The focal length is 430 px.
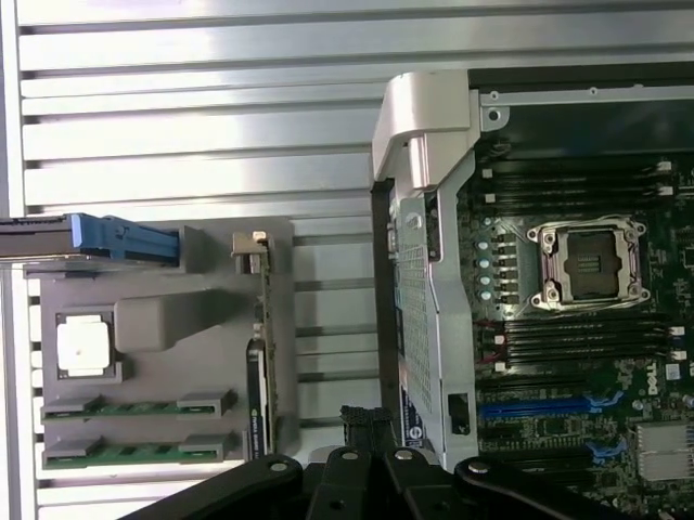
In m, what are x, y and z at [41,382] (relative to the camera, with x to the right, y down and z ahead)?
(-0.265, 0.103, 0.368)

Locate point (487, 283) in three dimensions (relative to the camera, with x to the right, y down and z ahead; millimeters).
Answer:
(116, 15, 350)

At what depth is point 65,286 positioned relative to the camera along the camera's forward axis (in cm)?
36.3

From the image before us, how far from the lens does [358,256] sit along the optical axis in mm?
375

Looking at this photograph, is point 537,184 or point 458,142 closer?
point 458,142

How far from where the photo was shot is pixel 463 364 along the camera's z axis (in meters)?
0.205

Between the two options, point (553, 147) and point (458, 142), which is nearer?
point (458, 142)

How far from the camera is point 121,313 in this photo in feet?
0.746

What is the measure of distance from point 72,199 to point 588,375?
1.543 ft

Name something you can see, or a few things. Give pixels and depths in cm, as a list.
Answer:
- ram [138,410]: 34.6 cm
- grey holder [206,368]: 36.2 cm

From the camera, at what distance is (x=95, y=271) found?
36.1cm

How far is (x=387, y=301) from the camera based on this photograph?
0.356 m

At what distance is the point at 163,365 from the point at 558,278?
339 mm

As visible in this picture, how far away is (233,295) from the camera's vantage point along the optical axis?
0.365 metres

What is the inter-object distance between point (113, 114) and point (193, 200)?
10.6 centimetres

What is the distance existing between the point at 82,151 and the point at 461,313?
35.6 centimetres

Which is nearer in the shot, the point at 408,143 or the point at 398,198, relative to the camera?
the point at 408,143

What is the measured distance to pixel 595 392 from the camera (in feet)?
1.167
